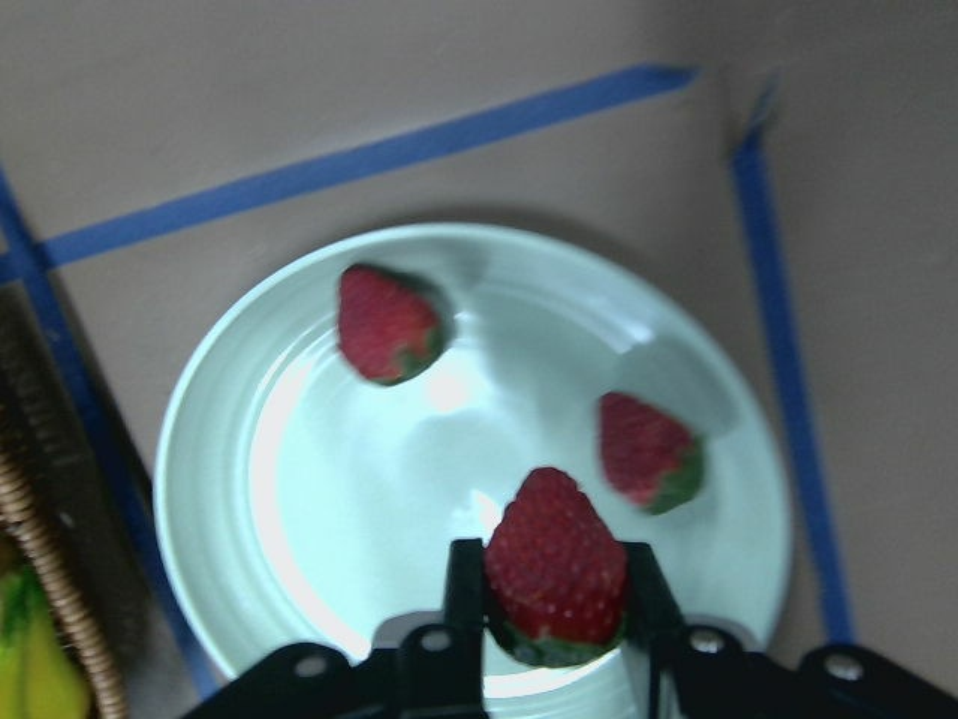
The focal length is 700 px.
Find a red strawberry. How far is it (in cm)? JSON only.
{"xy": [559, 571], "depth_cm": 13.6}
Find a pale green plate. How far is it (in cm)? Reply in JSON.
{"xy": [345, 510], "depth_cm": 24.5}
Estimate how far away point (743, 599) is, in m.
0.223
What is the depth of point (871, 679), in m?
0.096
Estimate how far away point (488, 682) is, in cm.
25.5
